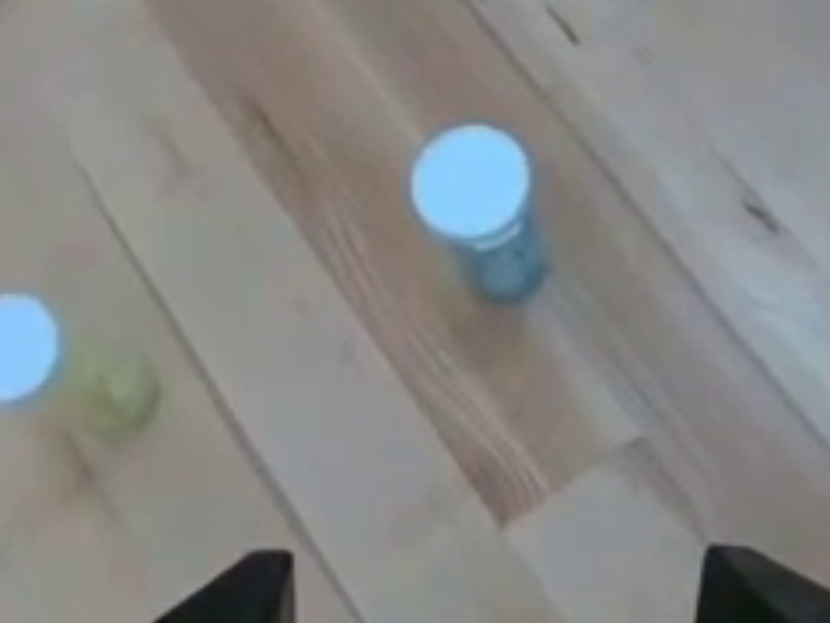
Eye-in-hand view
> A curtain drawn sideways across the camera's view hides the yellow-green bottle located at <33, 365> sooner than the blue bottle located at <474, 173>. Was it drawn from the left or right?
Left.
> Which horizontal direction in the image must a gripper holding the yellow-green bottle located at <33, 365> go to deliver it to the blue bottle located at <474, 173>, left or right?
Right.
